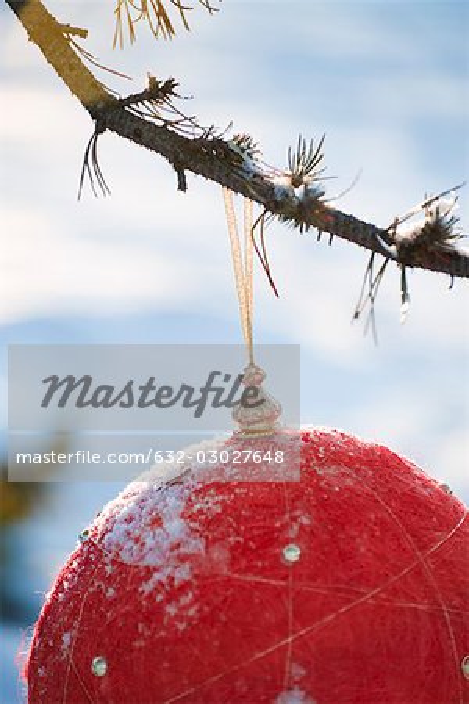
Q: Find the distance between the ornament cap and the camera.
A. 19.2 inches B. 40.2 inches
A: A
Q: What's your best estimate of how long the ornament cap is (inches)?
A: 0.7 inches
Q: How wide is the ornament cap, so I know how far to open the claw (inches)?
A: 0.5 inches
